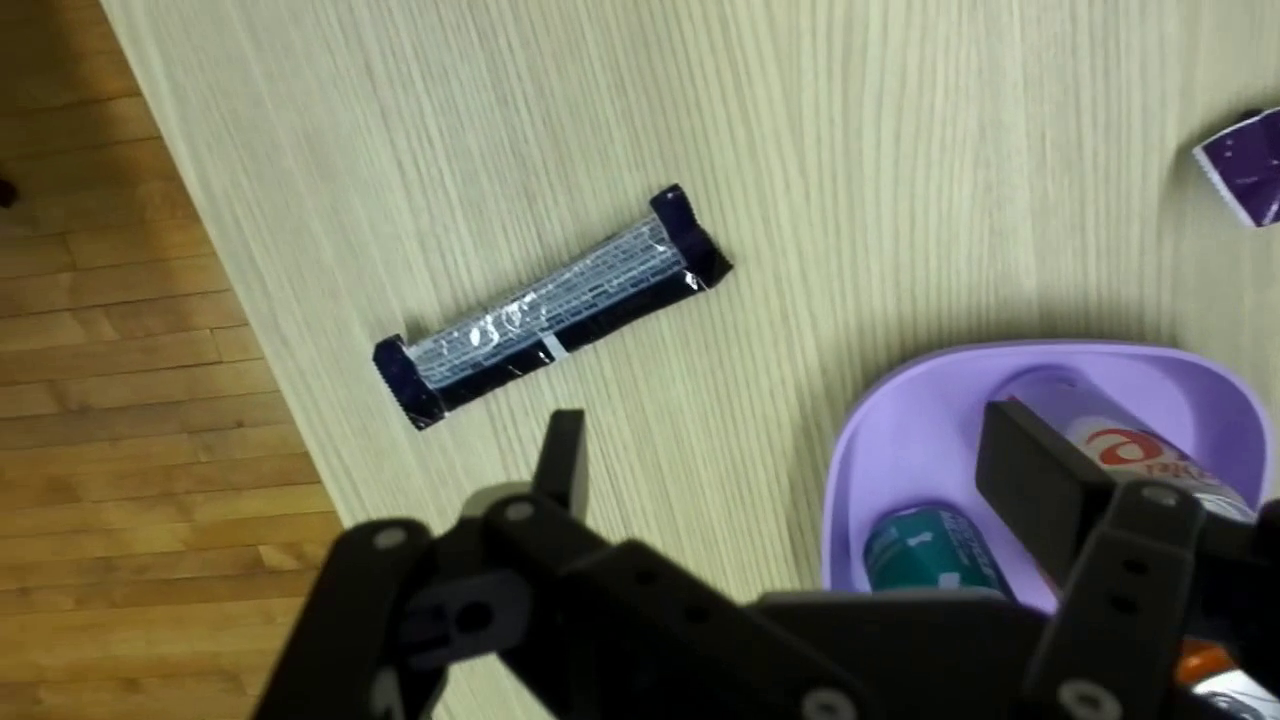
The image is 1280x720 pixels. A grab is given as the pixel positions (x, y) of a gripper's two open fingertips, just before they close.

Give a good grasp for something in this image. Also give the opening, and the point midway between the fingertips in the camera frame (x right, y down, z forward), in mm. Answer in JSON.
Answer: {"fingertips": [[518, 256], [584, 365]], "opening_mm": 58, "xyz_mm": [-42, -18, 328]}

